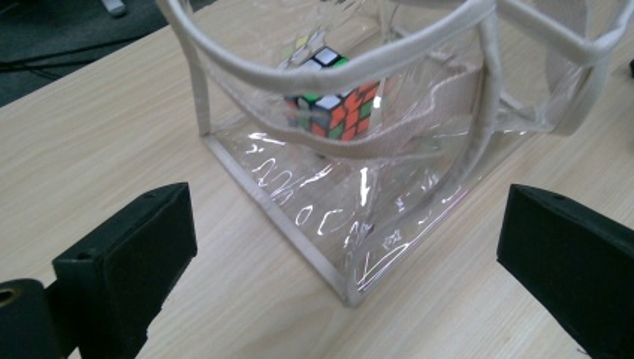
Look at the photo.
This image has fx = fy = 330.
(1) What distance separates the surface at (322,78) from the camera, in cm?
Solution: Close to 11.4 cm.
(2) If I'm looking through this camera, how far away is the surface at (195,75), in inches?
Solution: Maybe 9.4 in.
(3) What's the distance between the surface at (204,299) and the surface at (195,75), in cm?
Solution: I'd say 16.5 cm.
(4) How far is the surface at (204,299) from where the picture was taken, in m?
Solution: That's 0.238 m.
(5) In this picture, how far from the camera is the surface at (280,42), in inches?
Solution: That's 14.4 in.
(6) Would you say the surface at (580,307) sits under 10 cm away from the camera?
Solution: Yes.
